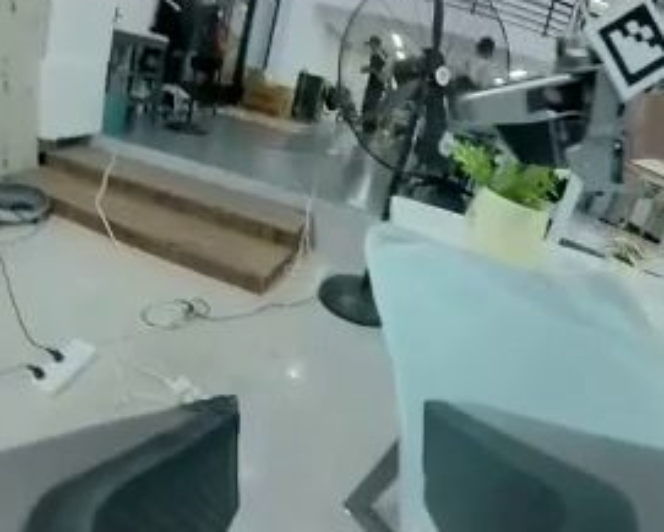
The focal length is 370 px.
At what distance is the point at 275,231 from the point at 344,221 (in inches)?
17.19

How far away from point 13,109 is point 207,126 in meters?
1.898

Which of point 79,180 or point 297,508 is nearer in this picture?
point 297,508

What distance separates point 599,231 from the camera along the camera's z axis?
1.437m

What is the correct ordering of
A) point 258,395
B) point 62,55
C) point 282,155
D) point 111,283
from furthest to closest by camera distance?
point 282,155, point 62,55, point 111,283, point 258,395

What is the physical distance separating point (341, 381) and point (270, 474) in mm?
450

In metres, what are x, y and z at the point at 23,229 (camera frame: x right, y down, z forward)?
(-1.515, -0.149, 1.496)

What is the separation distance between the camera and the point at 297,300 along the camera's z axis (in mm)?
1672

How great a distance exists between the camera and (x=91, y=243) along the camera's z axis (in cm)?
159.4

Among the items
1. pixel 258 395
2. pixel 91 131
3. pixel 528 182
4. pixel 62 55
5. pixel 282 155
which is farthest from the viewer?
pixel 282 155

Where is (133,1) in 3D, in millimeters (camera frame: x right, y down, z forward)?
(-1742, -2273, 2505)

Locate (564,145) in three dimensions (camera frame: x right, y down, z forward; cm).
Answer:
(21.2, -10.5, 29.2)

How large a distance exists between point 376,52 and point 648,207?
5.001 metres

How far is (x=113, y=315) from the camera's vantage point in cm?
125.3

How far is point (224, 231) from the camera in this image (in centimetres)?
186.5

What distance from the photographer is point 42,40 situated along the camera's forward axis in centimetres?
160.2

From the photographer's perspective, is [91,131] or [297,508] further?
[91,131]

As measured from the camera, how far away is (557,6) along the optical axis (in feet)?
16.715

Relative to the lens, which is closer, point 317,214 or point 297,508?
point 297,508

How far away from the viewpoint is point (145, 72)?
2.943 m

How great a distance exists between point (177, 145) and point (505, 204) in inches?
100.09

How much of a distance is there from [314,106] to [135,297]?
17.779 feet

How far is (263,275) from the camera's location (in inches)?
63.60
